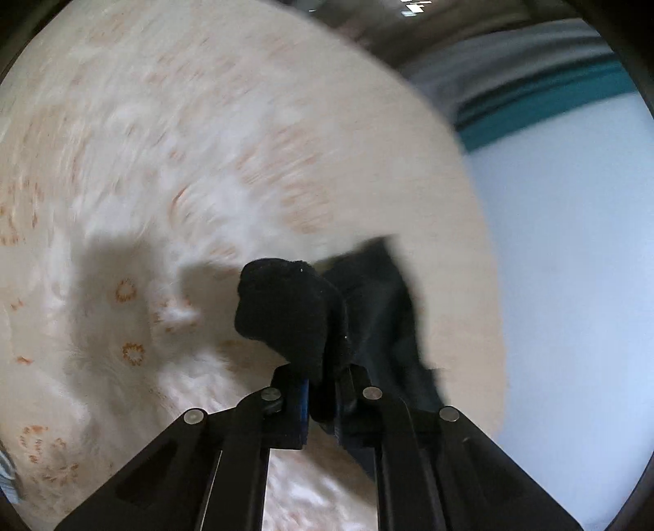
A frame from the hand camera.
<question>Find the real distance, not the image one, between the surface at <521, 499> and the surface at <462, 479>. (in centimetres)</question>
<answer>1.5 cm.</answer>
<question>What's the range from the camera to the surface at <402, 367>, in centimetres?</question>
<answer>25.7 cm.</answer>
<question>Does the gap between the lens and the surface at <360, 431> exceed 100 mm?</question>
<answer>No.</answer>
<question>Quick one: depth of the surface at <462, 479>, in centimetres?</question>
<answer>4.7 cm.</answer>
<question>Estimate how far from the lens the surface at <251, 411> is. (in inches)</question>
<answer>2.7 in.</answer>
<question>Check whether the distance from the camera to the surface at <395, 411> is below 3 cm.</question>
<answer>No.</answer>
